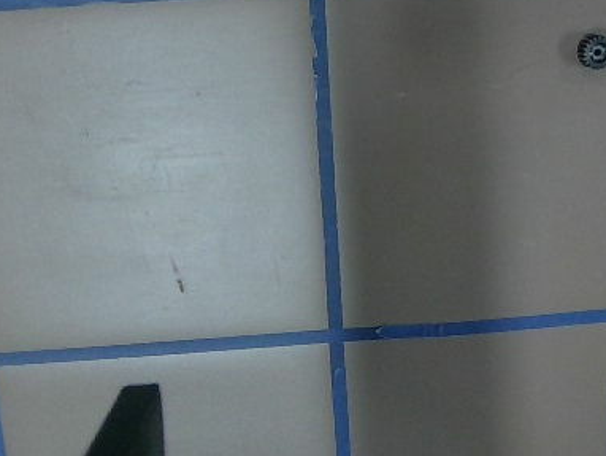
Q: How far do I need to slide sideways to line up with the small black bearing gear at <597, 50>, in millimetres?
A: 146 millimetres to the right.
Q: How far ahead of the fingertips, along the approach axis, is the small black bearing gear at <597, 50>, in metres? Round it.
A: 0.28 metres.
